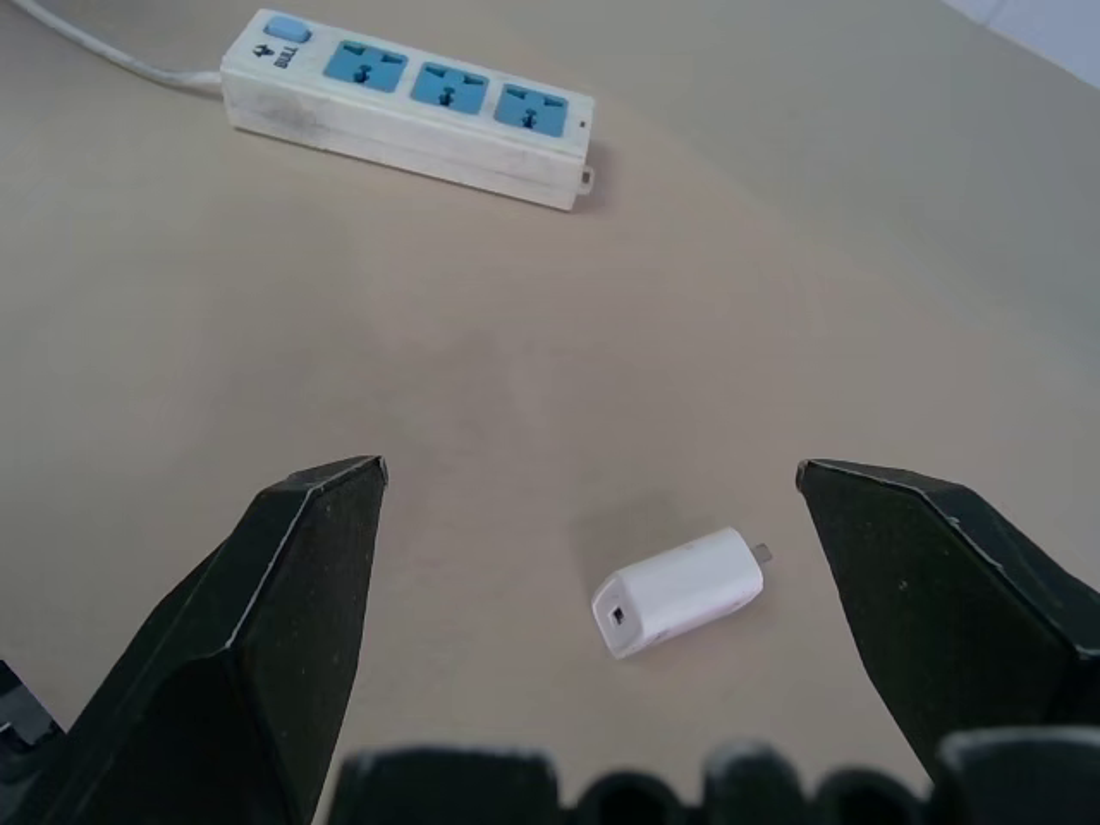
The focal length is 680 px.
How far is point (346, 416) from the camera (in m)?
0.254
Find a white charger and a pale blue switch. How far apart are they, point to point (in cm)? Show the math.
White charger: pixel (655, 600), depth ≈ 22.2 cm
Pale blue switch: pixel (299, 35), depth ≈ 31.3 cm
Offset in the image plane ≈ 28.1 cm
Depth offset = 31.3 - 22.2 = 9.1 cm
Distance = √(offset in the image plane² + depth offset²) = √(28.1² + 9.1²) = 29.5 cm
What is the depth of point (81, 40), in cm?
32.0
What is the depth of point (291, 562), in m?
0.067
